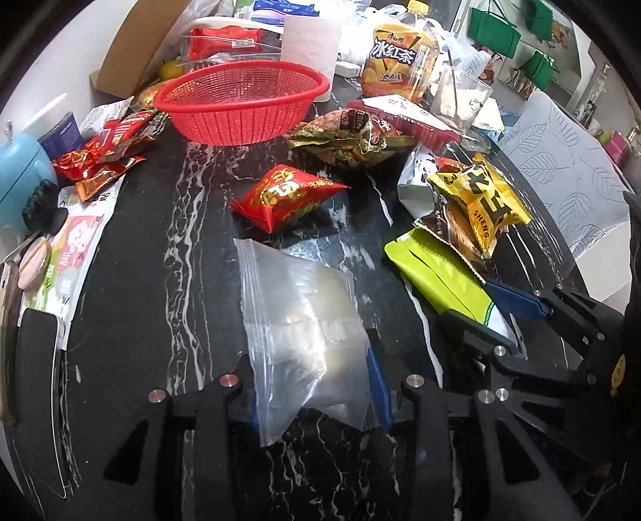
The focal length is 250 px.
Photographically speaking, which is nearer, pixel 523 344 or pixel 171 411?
pixel 171 411

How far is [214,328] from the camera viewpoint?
0.125 meters

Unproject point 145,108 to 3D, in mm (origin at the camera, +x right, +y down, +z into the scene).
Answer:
(-259, -242, 235)

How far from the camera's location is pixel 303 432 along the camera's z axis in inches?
4.14

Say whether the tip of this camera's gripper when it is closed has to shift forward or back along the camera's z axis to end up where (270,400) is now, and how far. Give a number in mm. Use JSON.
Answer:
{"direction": "back", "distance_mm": 53}

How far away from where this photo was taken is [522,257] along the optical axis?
0.196 meters

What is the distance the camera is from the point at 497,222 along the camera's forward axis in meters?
0.149

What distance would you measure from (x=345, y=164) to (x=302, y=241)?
83mm

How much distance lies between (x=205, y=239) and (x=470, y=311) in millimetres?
185

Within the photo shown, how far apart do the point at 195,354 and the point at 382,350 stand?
9.6 centimetres

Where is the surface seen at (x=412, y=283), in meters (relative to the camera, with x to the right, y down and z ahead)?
(0.063, 0.008, 0.158)

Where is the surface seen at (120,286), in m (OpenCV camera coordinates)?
(-0.132, 0.010, 0.124)

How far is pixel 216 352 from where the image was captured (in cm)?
11.9

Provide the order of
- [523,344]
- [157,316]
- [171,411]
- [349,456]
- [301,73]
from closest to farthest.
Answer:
[171,411] → [349,456] → [157,316] → [523,344] → [301,73]

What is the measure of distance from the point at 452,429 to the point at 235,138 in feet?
0.789

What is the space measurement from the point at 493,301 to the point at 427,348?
6.8cm

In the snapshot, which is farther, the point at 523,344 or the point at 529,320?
the point at 523,344

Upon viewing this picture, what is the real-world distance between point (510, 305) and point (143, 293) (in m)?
0.247

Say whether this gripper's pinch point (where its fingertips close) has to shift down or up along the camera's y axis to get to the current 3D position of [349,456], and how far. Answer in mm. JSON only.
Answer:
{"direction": "down", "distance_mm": 62}

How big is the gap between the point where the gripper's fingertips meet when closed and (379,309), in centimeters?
4.1

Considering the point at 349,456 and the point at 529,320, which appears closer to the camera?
the point at 349,456

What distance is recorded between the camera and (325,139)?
18.0cm

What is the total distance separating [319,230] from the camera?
16.8 centimetres

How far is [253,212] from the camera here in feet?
0.461

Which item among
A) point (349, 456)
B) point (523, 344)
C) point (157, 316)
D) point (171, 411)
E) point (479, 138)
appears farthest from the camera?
point (479, 138)

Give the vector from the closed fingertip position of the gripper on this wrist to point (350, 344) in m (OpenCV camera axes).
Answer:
(0.013, -0.005, -0.034)

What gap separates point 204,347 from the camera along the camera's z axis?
118mm
